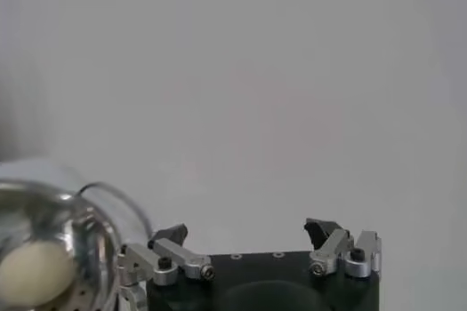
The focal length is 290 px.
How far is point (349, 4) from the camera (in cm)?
34.1
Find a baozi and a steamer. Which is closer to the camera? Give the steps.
Baozi: pixel (35, 271), depth ≈ 31.0 cm
Steamer: pixel (92, 244), depth ≈ 34.2 cm
Depths: 31.0 < 34.2
Closer to the camera: baozi
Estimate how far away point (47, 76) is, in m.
0.79
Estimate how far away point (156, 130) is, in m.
0.58
